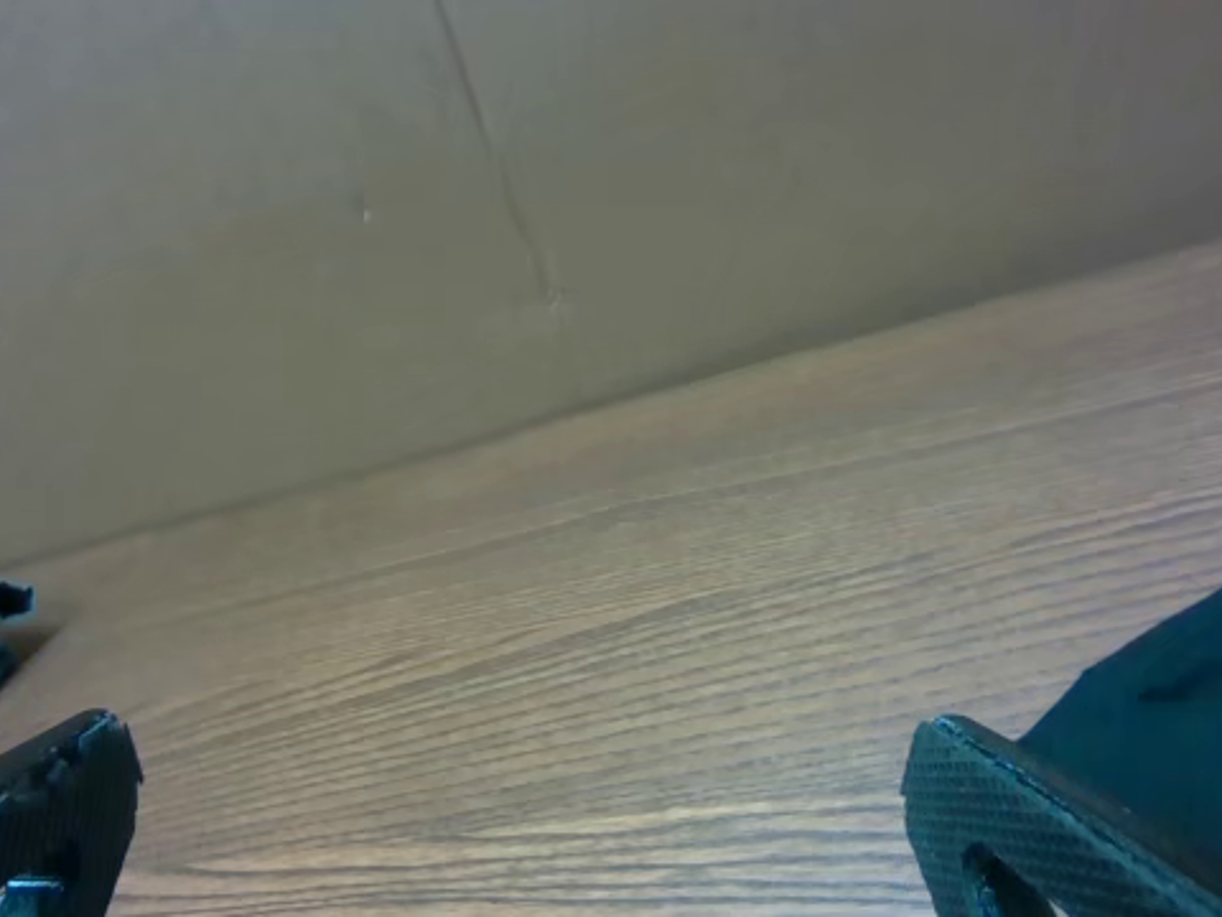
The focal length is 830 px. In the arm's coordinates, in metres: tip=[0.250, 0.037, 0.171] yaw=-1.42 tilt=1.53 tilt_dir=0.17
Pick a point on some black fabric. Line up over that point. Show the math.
Black fabric: pixel (1192, 727)
Going straight down, the gripper lands: below the picture
Error right in the picture ≈ 0.152 m
Error up in the picture ≈ 0.119 m
Picture right, in the arm's axes = (cos(yaw), sin(yaw)) = (cos(-1.42), sin(-1.42)) = (0.150, -0.989)
Picture up, in the arm's axes = (-sin(yaw), cos(yaw)) = (0.989, 0.150)
Move = error right × picture right + error up × picture up = 0.152 × (0.150, -0.989) + 0.119 × (0.989, 0.150) = (0.140, -0.132) m
New position = tip + move = (0.250, 0.037) + (0.140, -0.132) = (0.390, -0.095) m
Length of the move = √(0.140² + (-0.132)²) = 0.192 m
Lined up already (within 0.02 m)? 0.192 ≥ 0.02, so no
